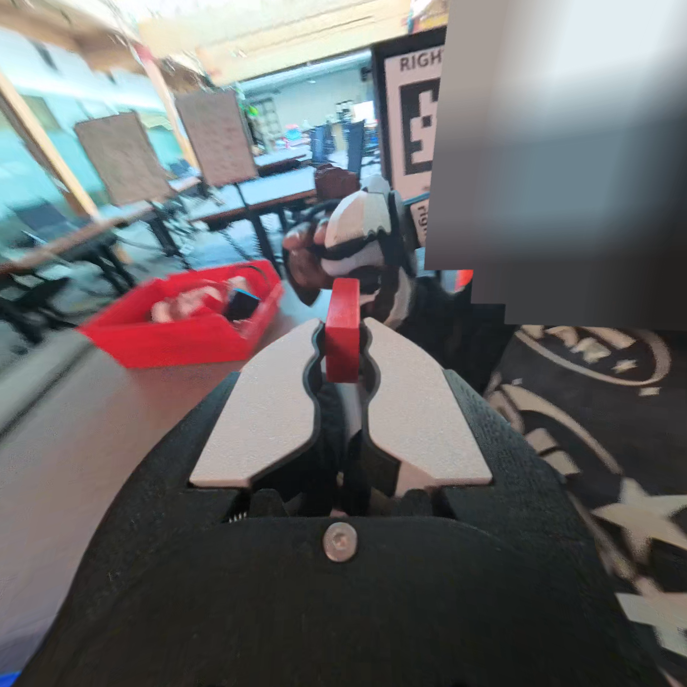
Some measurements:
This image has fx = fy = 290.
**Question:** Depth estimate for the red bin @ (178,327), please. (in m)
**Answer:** Approx. 0.453m.

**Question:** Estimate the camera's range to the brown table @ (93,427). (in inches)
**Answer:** Approx. 17.4in.

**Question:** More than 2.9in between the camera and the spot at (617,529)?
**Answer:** Yes.

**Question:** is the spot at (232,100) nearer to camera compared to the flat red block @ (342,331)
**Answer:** No.

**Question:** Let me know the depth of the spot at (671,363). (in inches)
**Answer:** Approx. 7.4in.

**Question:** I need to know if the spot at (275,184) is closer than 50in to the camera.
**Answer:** No.

